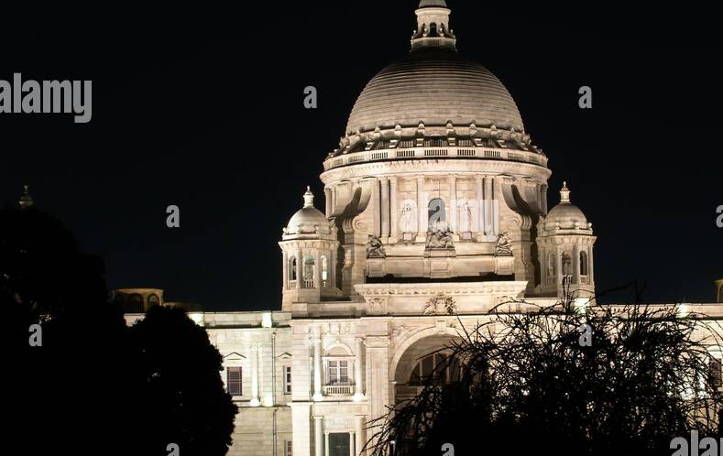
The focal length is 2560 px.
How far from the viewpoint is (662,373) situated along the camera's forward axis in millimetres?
64673

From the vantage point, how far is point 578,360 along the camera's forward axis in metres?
65.9

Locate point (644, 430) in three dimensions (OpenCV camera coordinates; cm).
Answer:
(707, 507, 6364)

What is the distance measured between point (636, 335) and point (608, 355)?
91 cm

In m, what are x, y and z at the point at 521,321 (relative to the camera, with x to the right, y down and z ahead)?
(4.30, 2.52, 68.49)

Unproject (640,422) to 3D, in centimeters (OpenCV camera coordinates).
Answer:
(702, 490, 6412)

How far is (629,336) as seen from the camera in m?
65.7

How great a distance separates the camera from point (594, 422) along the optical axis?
6397 cm

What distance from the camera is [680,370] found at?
214 feet

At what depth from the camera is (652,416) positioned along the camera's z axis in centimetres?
6398

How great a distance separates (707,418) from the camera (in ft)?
222

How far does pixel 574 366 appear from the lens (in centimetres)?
6475

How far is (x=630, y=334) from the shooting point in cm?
6608

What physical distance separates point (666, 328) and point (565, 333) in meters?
2.99
